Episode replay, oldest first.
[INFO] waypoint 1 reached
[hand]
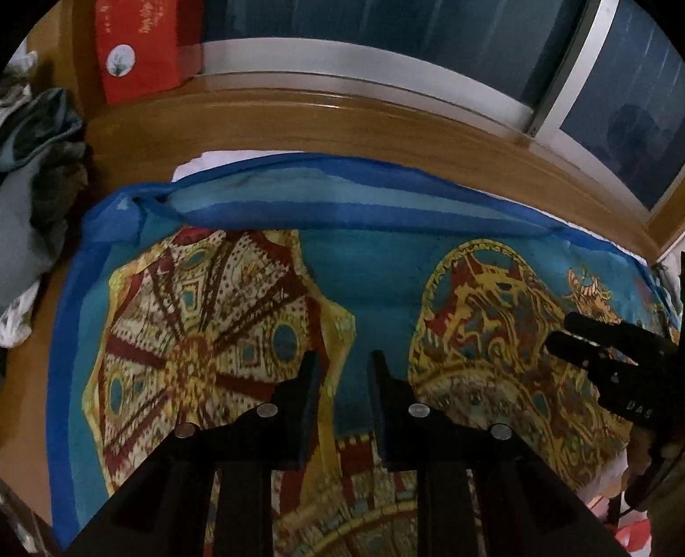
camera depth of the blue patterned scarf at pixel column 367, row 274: 20.1 cm
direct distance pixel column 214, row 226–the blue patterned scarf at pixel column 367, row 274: 12.9 cm
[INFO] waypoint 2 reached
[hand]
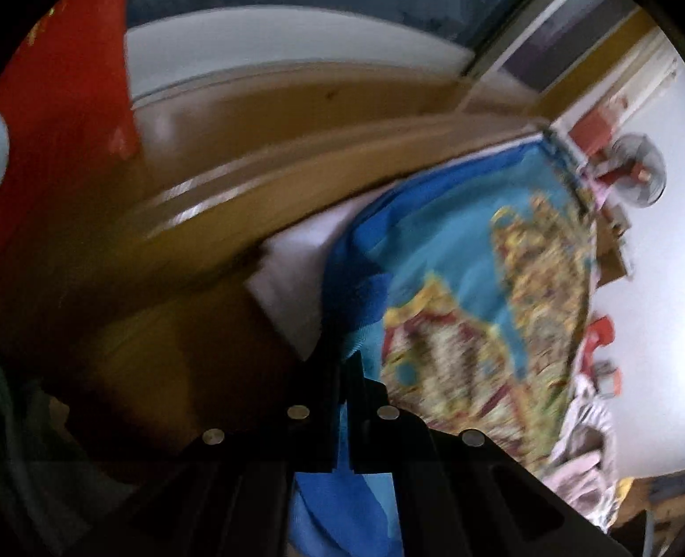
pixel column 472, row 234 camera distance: 30.0 cm
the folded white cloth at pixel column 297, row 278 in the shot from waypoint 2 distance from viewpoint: 19.8 cm
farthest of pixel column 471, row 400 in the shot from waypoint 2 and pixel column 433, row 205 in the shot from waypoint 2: pixel column 433, row 205 in the shot from waypoint 2
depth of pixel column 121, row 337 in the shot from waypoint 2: 14.3 cm
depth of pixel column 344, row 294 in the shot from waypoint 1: 18.7 cm
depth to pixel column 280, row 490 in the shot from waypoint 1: 11.1 cm
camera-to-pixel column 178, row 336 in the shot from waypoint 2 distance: 16.2 cm
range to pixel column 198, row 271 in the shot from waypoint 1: 17.8 cm
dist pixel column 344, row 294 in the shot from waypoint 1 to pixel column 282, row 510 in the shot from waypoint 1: 14.4 cm
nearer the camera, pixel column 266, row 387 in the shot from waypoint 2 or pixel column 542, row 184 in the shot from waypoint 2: pixel column 266, row 387 in the shot from waypoint 2
